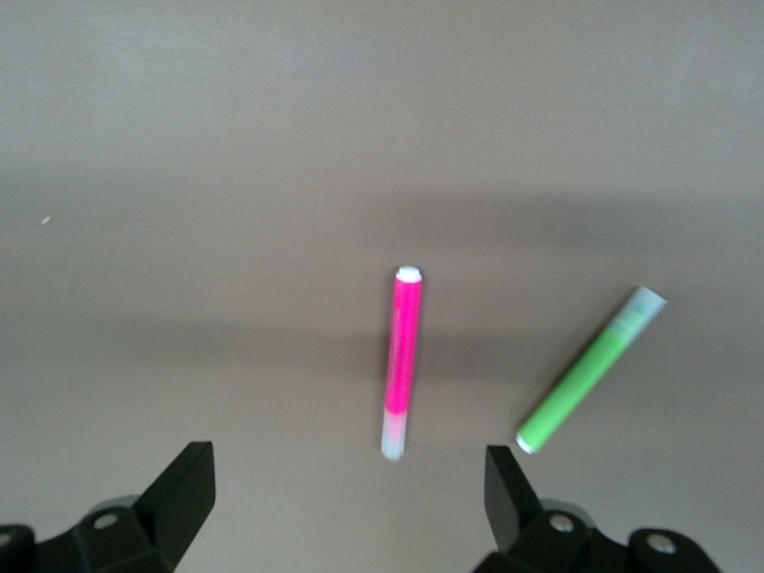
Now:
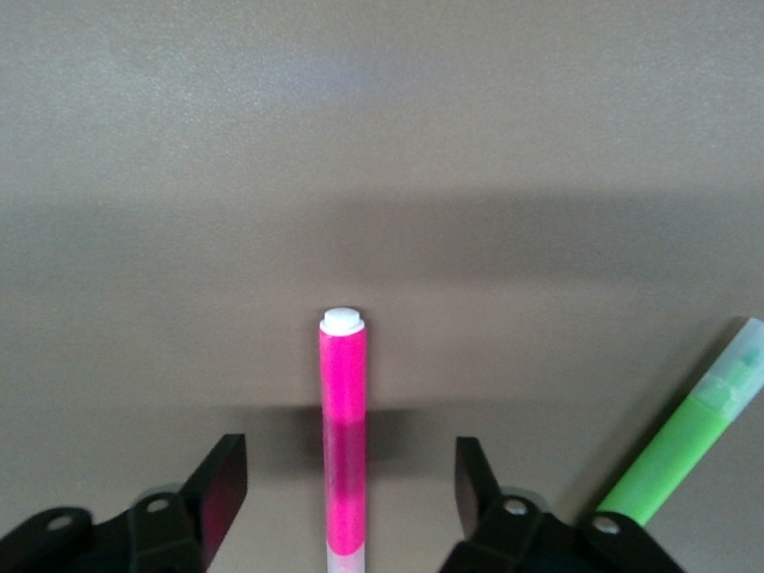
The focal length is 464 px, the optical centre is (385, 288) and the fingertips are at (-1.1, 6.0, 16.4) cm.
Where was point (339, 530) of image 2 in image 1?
[394, 399]
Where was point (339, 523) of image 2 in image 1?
[395, 395]
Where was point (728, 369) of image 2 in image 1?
[628, 315]
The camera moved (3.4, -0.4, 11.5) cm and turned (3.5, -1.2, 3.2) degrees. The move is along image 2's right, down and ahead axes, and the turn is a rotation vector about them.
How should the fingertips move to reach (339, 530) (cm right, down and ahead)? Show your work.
In image 1: (394, 399)
Lens distortion: small
Corrected for the turn = (394, 399) rotated by (-3.5, 1.2, -3.2) degrees = (411, 429)
Shift in y = 429 − 530 = -101 px
Pixels from centre = 429 − 288 = 141 px
Depth = (focal length × move down − pixels from centre × move ahead) / shift = (464 × (-0.4) − 141 × 11.5) / (-101) = (-185.6 − 1621.5) / (-101) = -1807.1 / (-101) = 17.9 cm
Right of the camera = (x − centre x) × depth / focal length = (339 − 385) × 17.9 / 464 = -1.8 cm
Down from the camera = (y − centre y) × depth / focal length = (530 − 288) × 17.9 / 464 = 9.3 cm
From the fingertips = (right, down, depth) − fingertips = (-1.8, 9.3, 17.9) − (-1.1, 6.0, 16.4) = (-0.7, 3.3, 1.5) cm
Is that point where the fingertips would close? no
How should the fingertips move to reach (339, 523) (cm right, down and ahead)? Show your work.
In image 1: (395, 395)
Lens distortion: small
Corrected for the turn = (395, 395) rotated by (-3.5, 1.2, -3.2) degrees = (412, 424)
Shift in y = 424 − 523 = -99 px
Pixels from centre = 424 − 288 = 136 px
Depth = (focal length × move down − pixels from centre × move ahead) / shift = (464 × (-0.4) − 136 × 11.5) / (-99) = (-185.6 − 1564) / (-99) = -1749.6 / (-99) = 17.7 cm
Right of the camera = (x − centre x) × depth / focal length = (339 − 385) × 17.7 / 464 = -1.8 cm
Down from the camera = (y − centre y) × depth / focal length = (523 − 288) × 17.7 / 464 = 9.0 cm
From the fingertips = (right, down, depth) − fingertips = (-1.8, 9.0, 17.7) − (-1.1, 6.0, 16.4) = (-0.7, 3.0, 1.3) cm
Is that point where the fingertips would close? no
